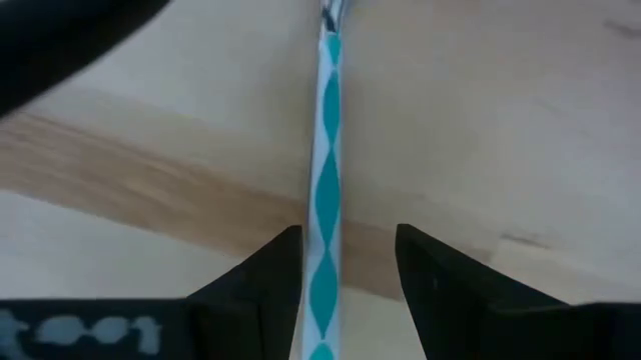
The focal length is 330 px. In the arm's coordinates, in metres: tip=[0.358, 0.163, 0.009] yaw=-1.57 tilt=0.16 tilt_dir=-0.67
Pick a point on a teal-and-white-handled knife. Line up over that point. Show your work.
Teal-and-white-handled knife: pixel (328, 201)
Going straight down, the gripper lands at: (342, 216)
Gap right in the image ≈ -0.006 m
Gap up in the image ≈ 0.007 m
Image right, in the arm's axes = (cos(yaw), sin(yaw)) = (cos(-1.57), sin(-1.57)) = (0.001, -1.000)
Image up, in the arm's axes = (-sin(yaw), cos(yaw)) = (1.000, 0.001)
Move = gap right * image right + gap up * image up = -0.006 * (0.001, -1.000) + 0.007 * (1.000, 0.001) = (0.007, 0.006) m
Target = tip + move = (0.358, 0.163) + (0.007, 0.006) = (0.365, 0.169) m
Distance to move = sqrt(0.007^2 + 0.006^2) = 0.009 m
Lined up already (within 0.02 m)? 0.009 < 0.02, so yes
